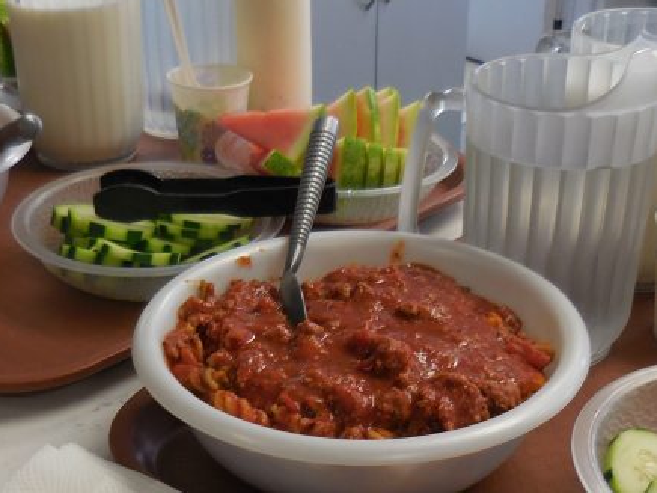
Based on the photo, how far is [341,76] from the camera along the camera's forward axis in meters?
3.18

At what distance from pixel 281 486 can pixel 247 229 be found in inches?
15.7

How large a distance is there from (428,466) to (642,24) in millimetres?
575

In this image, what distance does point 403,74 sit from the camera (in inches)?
134

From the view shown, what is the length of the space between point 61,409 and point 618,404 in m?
0.47

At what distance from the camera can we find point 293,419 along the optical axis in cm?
73

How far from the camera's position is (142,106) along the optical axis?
1.41 meters

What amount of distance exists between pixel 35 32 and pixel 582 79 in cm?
67

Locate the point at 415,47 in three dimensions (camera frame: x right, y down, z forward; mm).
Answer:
(262, -603, 3405)

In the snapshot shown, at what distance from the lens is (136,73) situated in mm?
1363

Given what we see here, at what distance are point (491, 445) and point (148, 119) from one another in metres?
0.96

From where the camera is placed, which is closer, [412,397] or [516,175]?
[412,397]

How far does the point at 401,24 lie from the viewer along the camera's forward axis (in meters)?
3.31

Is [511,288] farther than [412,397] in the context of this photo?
Yes

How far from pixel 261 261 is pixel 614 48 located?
0.36m

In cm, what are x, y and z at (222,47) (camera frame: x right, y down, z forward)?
(-15, -27, 150)

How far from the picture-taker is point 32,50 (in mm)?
1303

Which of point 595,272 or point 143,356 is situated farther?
point 595,272

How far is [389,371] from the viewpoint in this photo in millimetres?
769

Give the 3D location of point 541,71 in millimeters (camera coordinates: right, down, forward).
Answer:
(182, -147, 955)

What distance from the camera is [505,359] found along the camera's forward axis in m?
0.79
